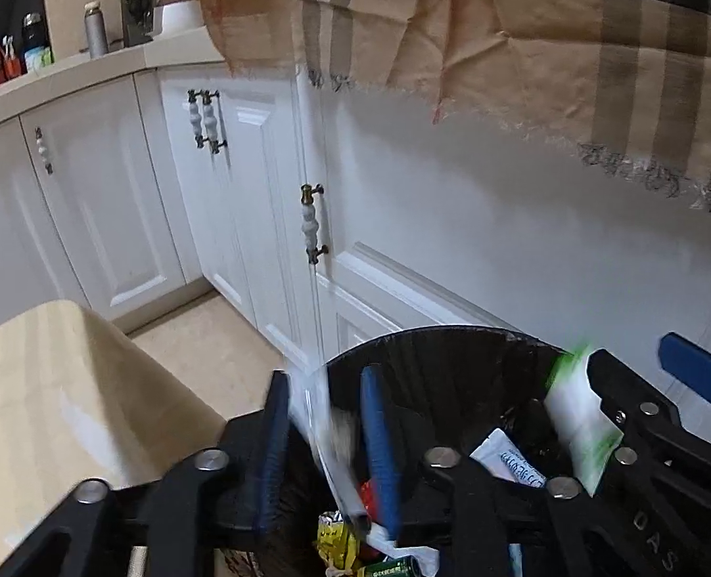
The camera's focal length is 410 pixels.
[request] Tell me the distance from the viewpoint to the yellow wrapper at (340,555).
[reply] About 25 cm
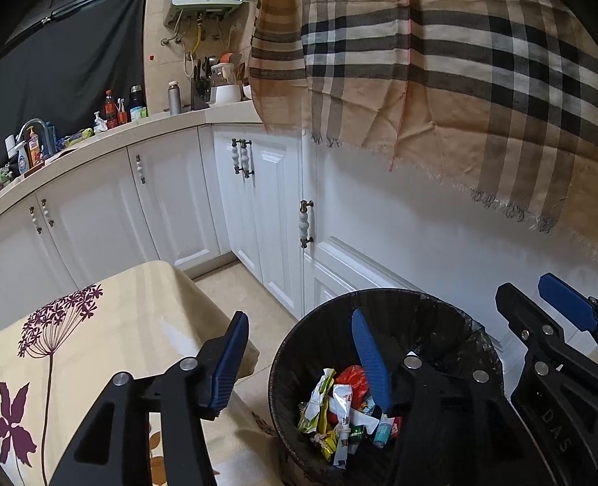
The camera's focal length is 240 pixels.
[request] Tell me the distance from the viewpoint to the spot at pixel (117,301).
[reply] About 20 cm
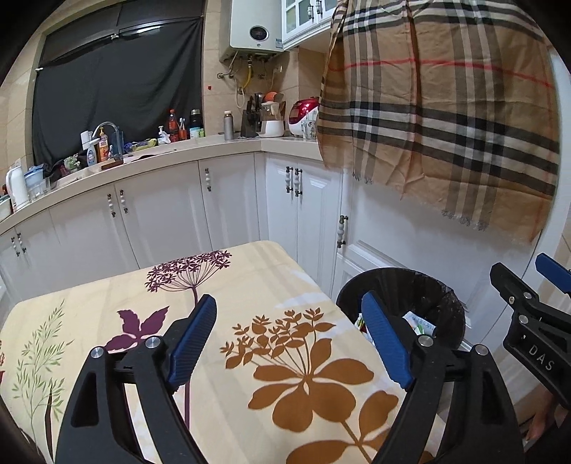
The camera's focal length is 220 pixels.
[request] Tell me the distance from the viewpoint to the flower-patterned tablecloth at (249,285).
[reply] About 33 cm
